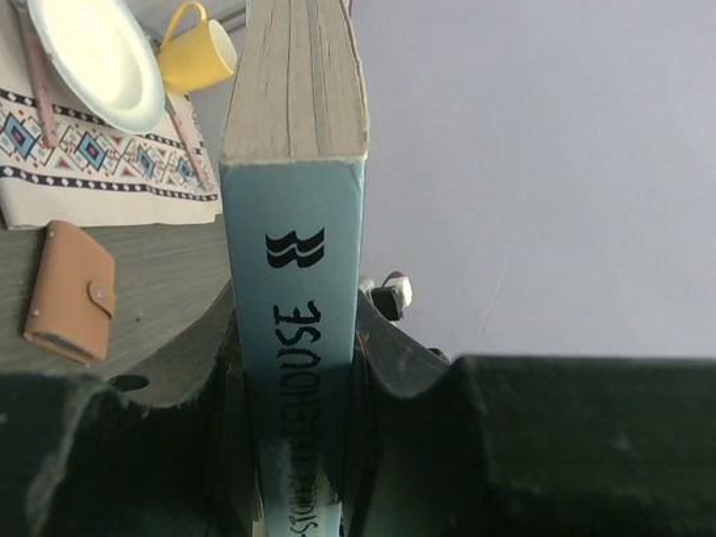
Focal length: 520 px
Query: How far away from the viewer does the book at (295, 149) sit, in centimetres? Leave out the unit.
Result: 6.7
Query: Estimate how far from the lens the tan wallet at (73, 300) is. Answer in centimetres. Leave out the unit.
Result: 41.8
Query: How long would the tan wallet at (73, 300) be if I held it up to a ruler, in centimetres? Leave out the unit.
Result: 10.7
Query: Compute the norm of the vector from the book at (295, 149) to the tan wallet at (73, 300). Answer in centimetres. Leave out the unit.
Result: 40.5
